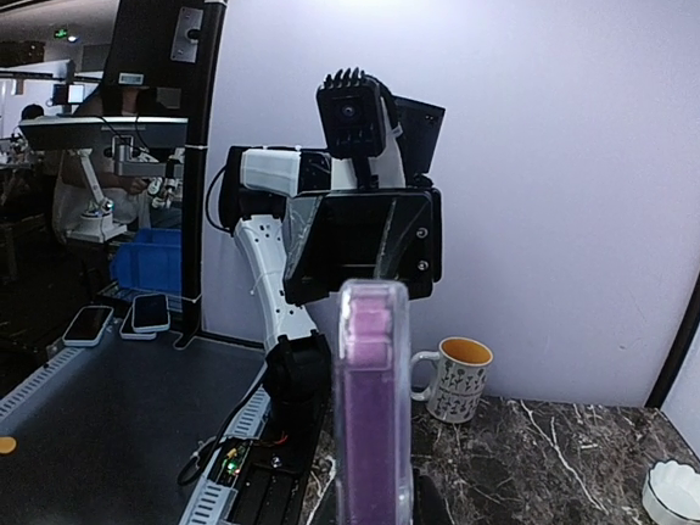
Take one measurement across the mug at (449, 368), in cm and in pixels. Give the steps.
True size ≈ 13.5 cm
Edges: (435, 417), (458, 338)
Size in pixels = √((458 - 435)² + (417 - 338)²) = 82 px
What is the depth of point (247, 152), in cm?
52.6
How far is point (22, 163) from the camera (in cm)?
223.1
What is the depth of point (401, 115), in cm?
30.0
